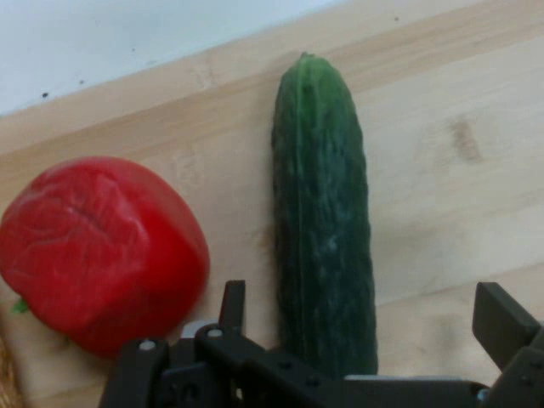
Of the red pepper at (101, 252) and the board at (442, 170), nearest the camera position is the red pepper.
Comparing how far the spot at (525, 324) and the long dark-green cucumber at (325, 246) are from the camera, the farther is the long dark-green cucumber at (325, 246).
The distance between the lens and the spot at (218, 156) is 24.6 centimetres.
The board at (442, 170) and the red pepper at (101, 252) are 14.9 centimetres apart.
